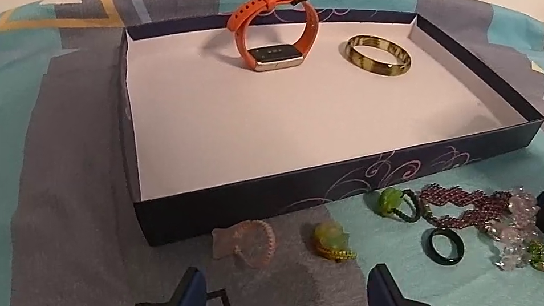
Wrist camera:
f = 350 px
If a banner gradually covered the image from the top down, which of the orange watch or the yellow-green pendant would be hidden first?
the orange watch
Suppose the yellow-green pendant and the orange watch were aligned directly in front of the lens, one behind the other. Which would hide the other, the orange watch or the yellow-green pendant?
the yellow-green pendant
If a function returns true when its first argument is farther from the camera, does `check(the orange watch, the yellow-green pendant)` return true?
yes
